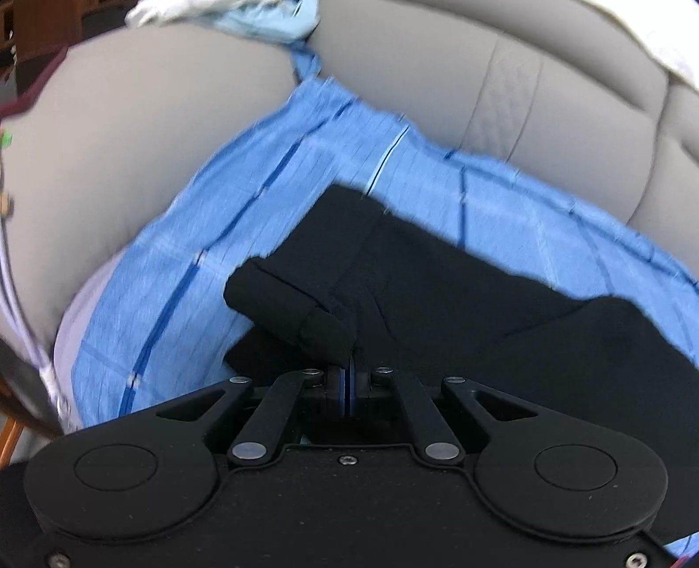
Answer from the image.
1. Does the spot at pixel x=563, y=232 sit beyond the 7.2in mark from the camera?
Yes
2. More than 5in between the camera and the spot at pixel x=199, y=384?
Yes
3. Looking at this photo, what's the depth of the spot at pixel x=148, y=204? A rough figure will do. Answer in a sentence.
The estimated depth of the spot at pixel x=148, y=204 from the camera is 11in.
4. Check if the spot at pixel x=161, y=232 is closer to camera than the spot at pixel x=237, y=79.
Yes
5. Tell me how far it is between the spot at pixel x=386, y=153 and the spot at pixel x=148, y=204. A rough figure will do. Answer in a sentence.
The segment joining the spot at pixel x=386, y=153 and the spot at pixel x=148, y=204 has a length of 12in.
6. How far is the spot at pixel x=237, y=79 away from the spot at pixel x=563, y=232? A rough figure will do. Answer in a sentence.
The straight-line distance between the spot at pixel x=237, y=79 and the spot at pixel x=563, y=232 is 19in.
